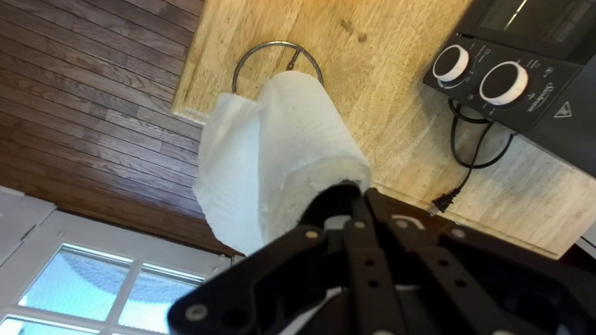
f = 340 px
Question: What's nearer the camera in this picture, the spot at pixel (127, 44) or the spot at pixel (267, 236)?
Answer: The spot at pixel (267, 236).

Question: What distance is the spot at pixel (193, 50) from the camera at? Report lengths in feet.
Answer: 1.5ft.

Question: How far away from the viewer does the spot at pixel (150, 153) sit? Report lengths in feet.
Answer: 4.8ft.

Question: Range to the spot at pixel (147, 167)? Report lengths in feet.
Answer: 4.9ft.

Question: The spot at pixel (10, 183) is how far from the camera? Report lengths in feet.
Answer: 4.7ft.

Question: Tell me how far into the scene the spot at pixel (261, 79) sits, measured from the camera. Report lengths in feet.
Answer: 1.5ft.

